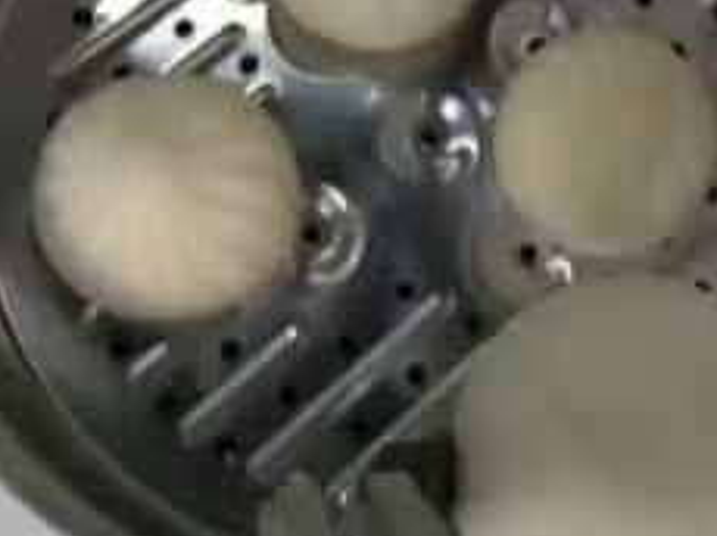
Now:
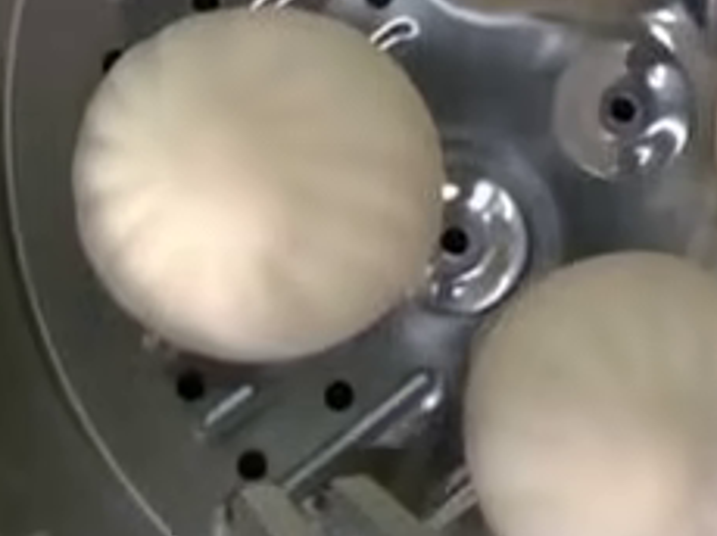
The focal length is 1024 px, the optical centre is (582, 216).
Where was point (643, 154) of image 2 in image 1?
[447, 165]
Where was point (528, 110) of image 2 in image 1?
[360, 140]
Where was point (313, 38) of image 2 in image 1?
[206, 92]
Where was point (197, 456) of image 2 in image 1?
[127, 397]
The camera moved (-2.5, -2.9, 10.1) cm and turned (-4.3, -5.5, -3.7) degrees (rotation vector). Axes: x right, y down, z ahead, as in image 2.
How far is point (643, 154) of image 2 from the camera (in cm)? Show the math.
In image 1: (447, 165)
Lens distortion: small
With the camera's turn undone = (447, 165) rotated by (4.3, 5.5, 3.7) degrees = (551, 83)
Disparity in x = 551 - 643 = -92 px
Pixels from centre = 551 - 582 = -31 px
Depth = (focal length * move right - pixels from centre * move ahead) / disparity = (1024 * (-2.5) - (-31) * 10.1) / (-92) = (-2560 - (-313.1)) / (-92) = -2246.9 / (-92) = 24.4 cm
